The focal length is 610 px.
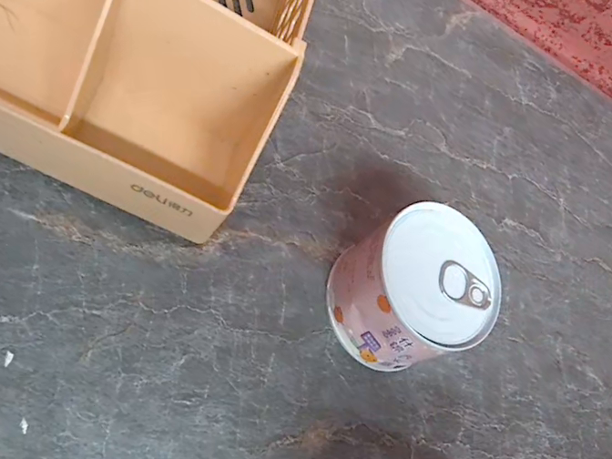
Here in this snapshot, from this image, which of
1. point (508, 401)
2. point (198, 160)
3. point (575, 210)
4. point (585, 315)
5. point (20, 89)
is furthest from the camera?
point (575, 210)

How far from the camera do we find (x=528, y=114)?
1.607ft

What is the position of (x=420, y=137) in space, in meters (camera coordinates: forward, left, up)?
(0.429, -0.079, 0.059)

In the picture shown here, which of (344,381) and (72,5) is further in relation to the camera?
(344,381)

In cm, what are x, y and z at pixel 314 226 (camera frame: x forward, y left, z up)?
(36.8, -0.5, 0.1)

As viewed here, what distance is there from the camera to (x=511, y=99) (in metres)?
0.486

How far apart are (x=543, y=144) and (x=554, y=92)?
0.056 m

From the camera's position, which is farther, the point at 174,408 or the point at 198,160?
the point at 198,160

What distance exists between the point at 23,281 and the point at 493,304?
238mm

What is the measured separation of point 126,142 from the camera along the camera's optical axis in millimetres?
324

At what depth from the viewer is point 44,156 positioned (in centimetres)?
29.0

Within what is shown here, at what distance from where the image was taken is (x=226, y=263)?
0.335 m

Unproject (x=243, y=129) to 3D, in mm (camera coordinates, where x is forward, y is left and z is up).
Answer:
(321, 33, 48)

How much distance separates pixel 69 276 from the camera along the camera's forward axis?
297 mm

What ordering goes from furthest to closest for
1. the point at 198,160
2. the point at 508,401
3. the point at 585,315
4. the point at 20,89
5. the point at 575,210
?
the point at 575,210
the point at 585,315
the point at 508,401
the point at 198,160
the point at 20,89

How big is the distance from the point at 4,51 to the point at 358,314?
8.29 inches

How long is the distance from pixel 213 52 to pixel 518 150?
27.4 centimetres

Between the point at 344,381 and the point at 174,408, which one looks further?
the point at 344,381

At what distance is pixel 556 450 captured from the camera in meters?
0.393

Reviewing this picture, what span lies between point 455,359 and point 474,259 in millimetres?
77

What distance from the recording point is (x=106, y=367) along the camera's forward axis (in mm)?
290

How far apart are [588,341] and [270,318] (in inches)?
9.60

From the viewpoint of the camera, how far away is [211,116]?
0.328 meters
